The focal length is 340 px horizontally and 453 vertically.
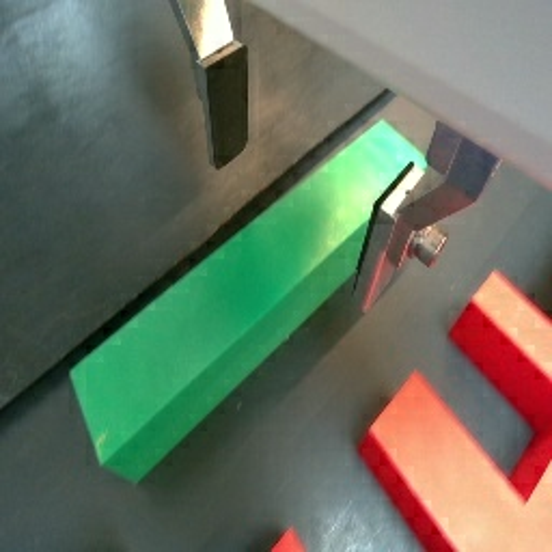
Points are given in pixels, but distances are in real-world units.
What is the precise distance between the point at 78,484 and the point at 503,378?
21.4cm

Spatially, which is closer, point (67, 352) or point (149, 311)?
point (149, 311)

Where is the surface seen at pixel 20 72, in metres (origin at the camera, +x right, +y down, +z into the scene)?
(-0.124, -0.077, 0.167)

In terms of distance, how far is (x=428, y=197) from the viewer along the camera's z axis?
0.305ft

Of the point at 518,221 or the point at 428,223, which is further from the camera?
the point at 518,221

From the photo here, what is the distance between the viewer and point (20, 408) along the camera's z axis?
0.179 metres

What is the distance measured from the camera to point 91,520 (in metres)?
0.156

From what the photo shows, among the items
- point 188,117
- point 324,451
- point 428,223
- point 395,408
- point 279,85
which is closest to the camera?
point 428,223

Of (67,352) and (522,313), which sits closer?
(522,313)

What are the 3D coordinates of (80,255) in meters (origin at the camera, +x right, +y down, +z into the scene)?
(-0.102, -0.009, 0.182)

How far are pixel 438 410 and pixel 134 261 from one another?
0.165m

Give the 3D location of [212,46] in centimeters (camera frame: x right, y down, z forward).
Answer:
(-2.3, -7.0, 13.5)

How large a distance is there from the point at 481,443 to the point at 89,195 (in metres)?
0.224

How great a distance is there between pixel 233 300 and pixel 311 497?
0.078 meters

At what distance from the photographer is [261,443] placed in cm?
16.8

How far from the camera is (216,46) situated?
0.136 m

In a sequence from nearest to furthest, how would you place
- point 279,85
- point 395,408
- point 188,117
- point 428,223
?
point 428,223 < point 395,408 < point 188,117 < point 279,85

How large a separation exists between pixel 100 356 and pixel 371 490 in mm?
133

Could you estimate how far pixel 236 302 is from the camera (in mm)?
159

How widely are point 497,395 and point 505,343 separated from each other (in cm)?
2.8

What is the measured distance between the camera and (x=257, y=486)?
160 mm

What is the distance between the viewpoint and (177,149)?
0.661 feet

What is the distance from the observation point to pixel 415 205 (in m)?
0.096
